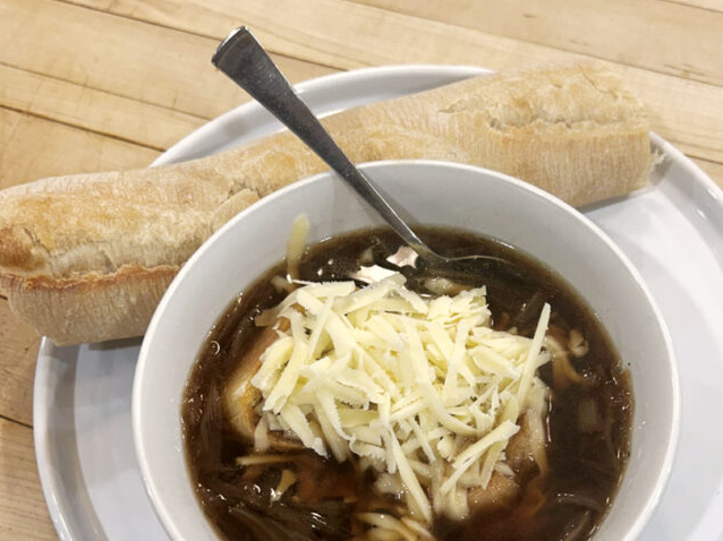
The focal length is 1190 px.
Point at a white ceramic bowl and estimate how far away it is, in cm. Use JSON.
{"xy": [423, 206], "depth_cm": 36.0}
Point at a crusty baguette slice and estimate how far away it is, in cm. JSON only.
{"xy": [177, 206], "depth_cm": 36.8}
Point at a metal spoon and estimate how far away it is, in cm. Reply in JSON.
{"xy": [319, 139], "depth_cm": 35.6}
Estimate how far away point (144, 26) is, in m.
0.465
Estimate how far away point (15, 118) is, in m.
0.450
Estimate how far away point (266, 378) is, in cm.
33.9
